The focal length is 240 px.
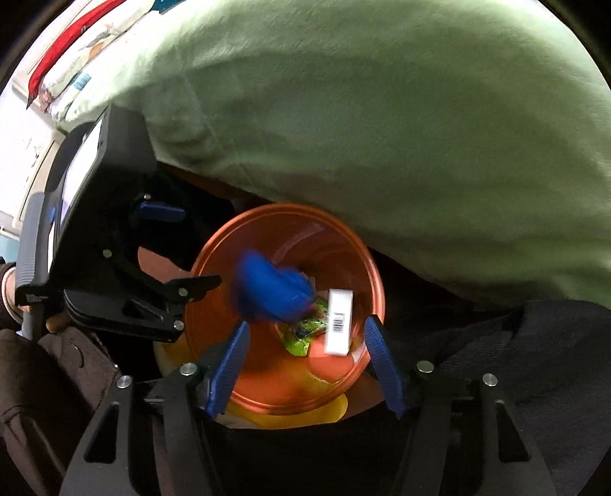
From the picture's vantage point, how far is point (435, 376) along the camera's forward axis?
74 mm

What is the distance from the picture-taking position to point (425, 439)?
0.149ft

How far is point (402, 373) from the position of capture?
3.16 inches

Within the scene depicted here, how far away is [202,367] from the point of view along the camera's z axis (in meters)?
0.084

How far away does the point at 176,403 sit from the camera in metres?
0.059

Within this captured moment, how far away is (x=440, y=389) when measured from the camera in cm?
6.6

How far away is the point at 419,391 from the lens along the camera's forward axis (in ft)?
0.226

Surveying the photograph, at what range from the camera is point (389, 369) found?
8.9 centimetres
